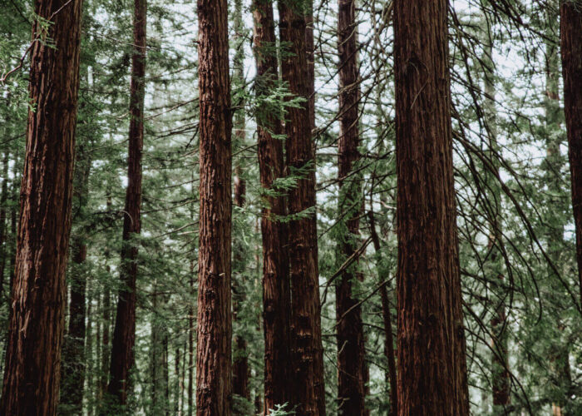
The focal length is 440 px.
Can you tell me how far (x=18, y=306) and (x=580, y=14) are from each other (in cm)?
782

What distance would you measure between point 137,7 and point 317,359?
10.3 metres

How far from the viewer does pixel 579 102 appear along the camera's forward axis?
6254mm

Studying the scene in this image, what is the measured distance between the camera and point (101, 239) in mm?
15188

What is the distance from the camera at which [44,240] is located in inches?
163

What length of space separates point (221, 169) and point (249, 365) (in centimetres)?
1139

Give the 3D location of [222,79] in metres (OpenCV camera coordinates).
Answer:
(-0.73, -1.38, 4.71)

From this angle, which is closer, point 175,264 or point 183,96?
point 175,264

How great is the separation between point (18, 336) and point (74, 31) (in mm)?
3072

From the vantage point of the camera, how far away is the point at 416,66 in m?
3.66

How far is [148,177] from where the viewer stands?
15250 mm

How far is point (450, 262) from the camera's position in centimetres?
350

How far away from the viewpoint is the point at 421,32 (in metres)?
3.70

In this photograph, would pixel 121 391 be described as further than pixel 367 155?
Yes

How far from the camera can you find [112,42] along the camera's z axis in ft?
32.8

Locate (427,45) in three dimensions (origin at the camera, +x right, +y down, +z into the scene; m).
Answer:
(1.15, -1.36, 3.69)

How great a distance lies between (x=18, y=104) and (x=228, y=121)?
1.99m

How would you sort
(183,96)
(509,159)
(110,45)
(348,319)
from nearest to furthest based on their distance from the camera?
(348,319) → (110,45) → (509,159) → (183,96)

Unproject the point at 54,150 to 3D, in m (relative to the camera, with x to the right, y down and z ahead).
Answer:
(-2.32, -0.57, 4.30)

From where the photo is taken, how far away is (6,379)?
397cm

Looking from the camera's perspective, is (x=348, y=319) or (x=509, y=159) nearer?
(x=348, y=319)

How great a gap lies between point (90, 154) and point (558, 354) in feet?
39.4

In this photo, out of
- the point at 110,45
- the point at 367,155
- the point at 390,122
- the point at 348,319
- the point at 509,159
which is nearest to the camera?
the point at 390,122
